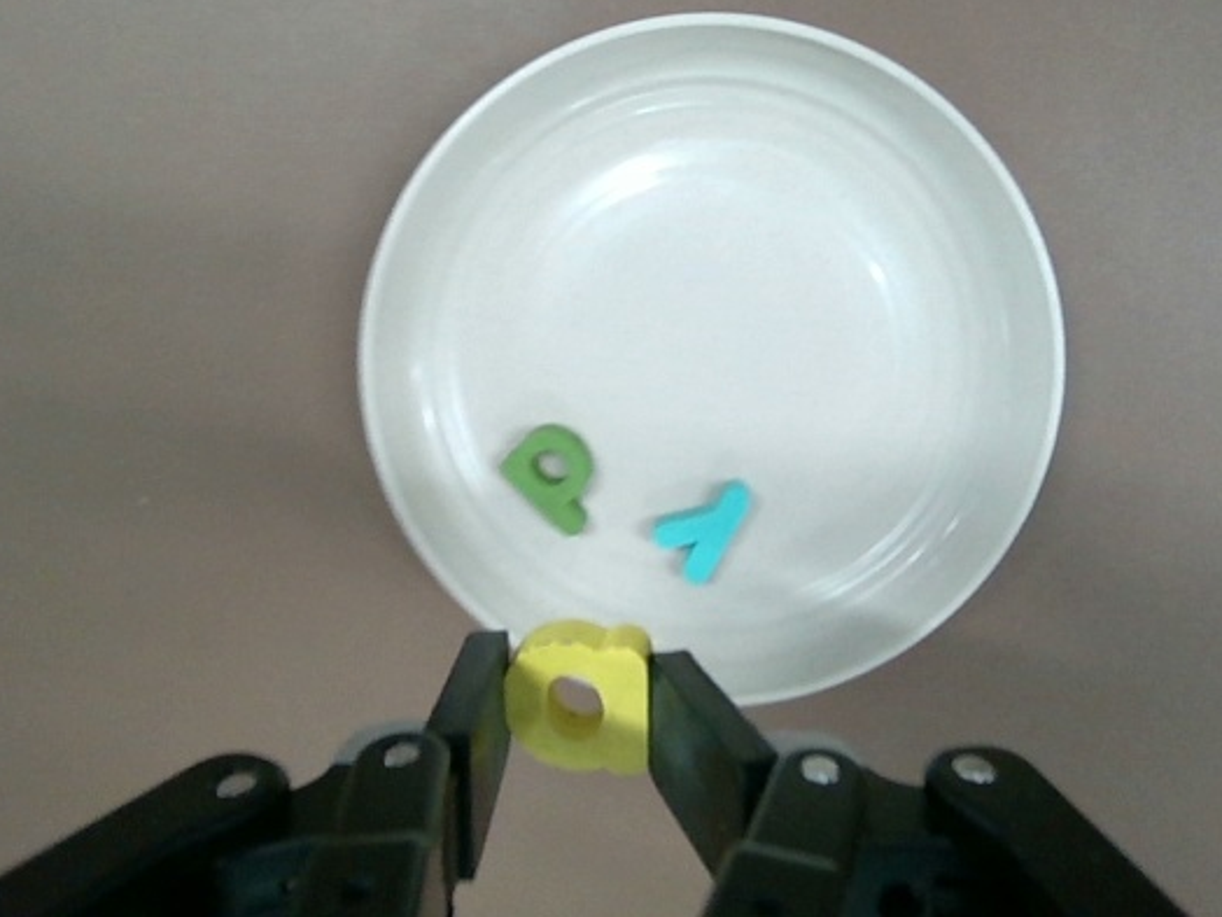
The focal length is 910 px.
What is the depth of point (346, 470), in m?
0.292
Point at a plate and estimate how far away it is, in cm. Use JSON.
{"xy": [717, 246], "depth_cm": 27.0}
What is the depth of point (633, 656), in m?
0.146
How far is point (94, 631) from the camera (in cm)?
30.6
